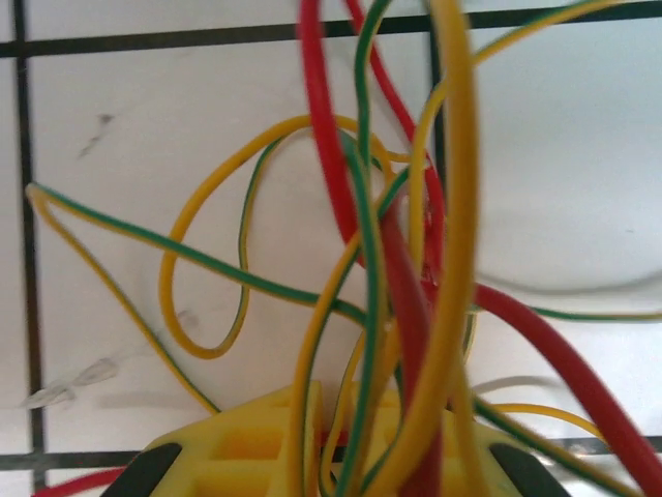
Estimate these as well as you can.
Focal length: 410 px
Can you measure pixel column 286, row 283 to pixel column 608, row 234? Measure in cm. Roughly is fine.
8 cm
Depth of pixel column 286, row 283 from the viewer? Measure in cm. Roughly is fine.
10 cm
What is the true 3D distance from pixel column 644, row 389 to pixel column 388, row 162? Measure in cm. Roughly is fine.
8 cm
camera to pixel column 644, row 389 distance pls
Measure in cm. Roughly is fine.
9 cm
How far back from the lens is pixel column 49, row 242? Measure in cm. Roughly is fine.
10 cm
